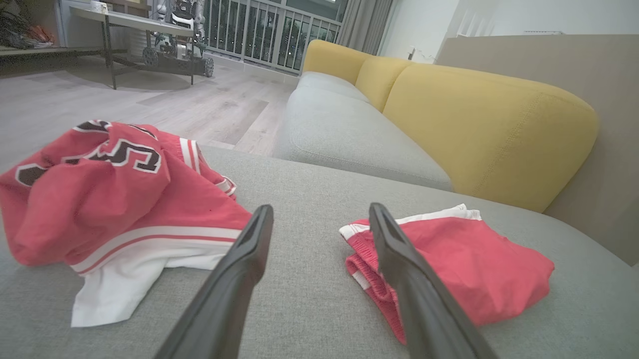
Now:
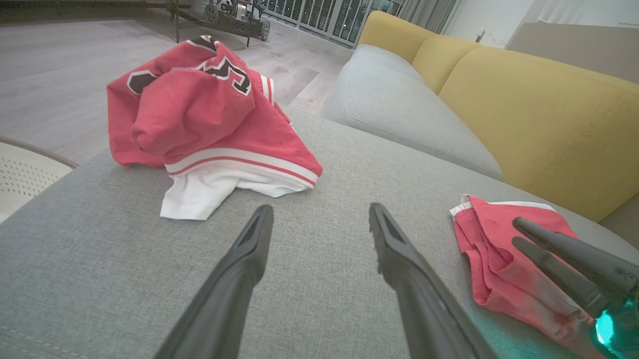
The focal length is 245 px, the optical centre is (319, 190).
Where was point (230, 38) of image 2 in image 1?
[173, 78]
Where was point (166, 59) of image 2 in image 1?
[54, 149]
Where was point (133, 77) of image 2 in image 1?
[20, 171]
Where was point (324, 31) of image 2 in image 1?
[269, 61]
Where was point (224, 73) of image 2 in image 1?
[121, 157]
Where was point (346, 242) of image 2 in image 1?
[297, 306]
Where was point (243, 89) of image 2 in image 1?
[151, 167]
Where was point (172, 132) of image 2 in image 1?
[62, 239]
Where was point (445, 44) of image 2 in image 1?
[381, 64]
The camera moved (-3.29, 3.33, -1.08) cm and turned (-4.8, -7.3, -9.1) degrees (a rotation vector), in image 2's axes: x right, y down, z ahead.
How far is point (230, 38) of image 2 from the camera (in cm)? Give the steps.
Same point in image 1: (173, 78)
Lens distortion: small
Without the rotation = (173, 78) rotated by (4.8, 7.3, 9.1) degrees = (227, 41)
Disparity in x = 227 - 230 = -3 px, too small to triangulate
Depth by eye: about 232.0 cm
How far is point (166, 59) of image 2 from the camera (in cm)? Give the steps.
Same point in image 1: (54, 149)
Lens distortion: too large to triangulate
Depth by eye: about 18.2 cm
